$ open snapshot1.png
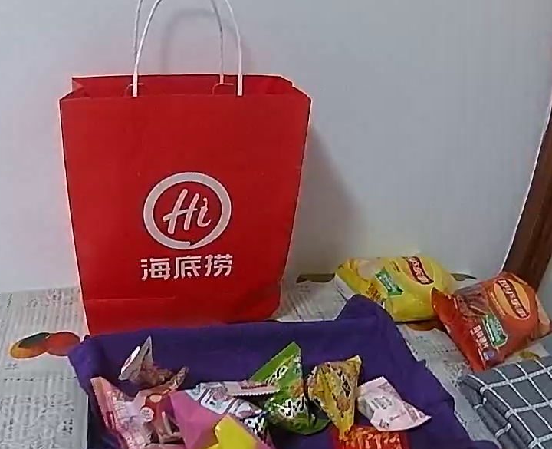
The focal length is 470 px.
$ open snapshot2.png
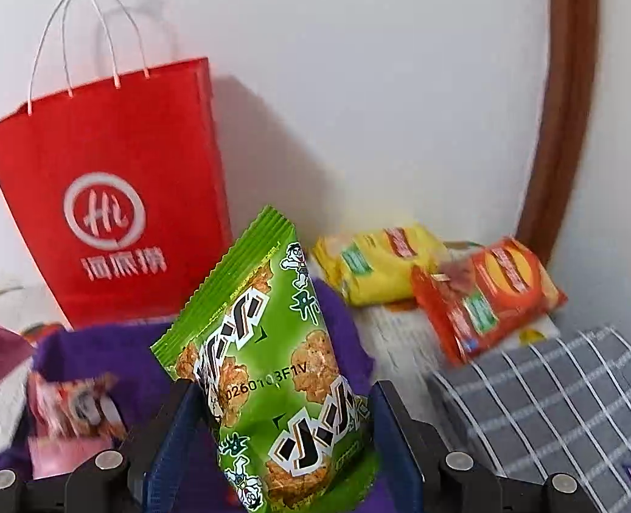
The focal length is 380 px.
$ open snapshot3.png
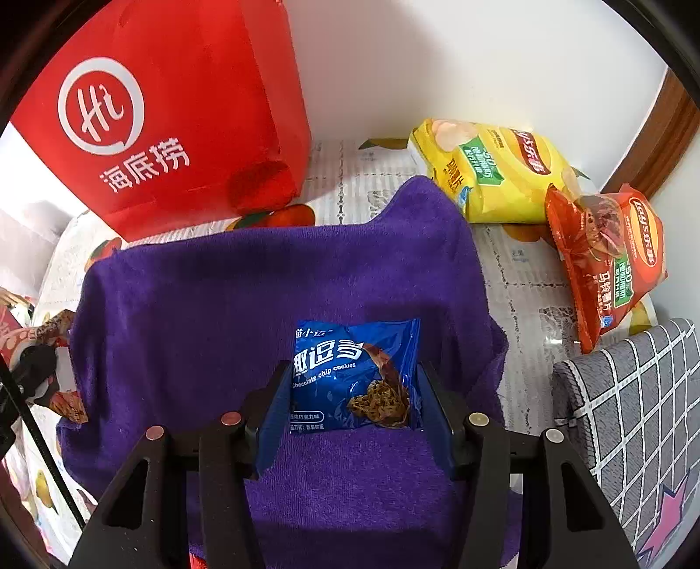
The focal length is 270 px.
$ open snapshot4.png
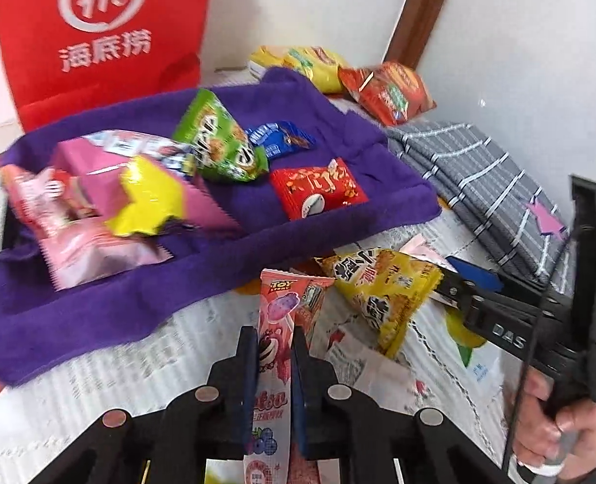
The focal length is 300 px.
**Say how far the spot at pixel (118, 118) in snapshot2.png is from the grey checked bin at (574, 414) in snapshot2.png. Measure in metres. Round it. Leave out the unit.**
0.48

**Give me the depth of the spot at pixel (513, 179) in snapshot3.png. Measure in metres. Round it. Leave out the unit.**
0.17

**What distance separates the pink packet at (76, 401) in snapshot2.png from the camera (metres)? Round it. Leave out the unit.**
0.25

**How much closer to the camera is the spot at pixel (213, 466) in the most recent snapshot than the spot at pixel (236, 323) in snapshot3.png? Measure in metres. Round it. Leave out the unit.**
0.05

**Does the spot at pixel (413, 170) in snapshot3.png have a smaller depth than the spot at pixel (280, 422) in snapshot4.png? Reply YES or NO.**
NO

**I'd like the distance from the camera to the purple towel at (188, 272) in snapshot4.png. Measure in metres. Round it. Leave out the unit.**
0.15

